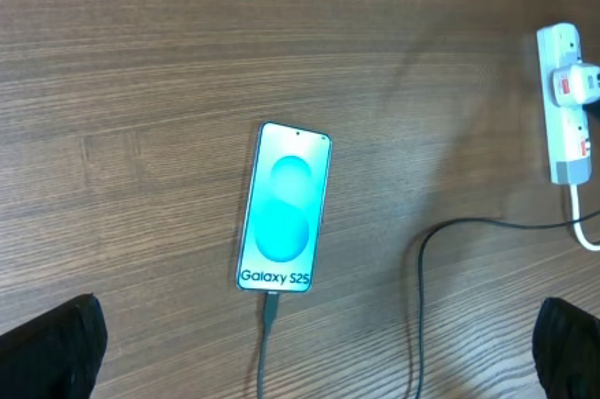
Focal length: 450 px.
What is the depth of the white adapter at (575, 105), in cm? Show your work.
True size ≈ 20.1 cm
Opposite edges: (568, 24), (583, 182)
Apparent size = √((583 − 568)² + (182 − 24)²) = 159 px
Distance = focal length × true size / apparent size = 450 × 20.1 / 159 = 56.9 cm
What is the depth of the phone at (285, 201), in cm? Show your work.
True size ≈ 14.4 cm
Opposite edges: (272, 290), (296, 127)
Apparent size = √((296 − 272)² + (290 − 127)²) = 165 px
Distance = focal length × true size / apparent size = 450 × 14.4 / 165 = 39.3 cm
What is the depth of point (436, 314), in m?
0.480
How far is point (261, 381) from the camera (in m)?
0.384
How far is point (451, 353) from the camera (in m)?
0.489
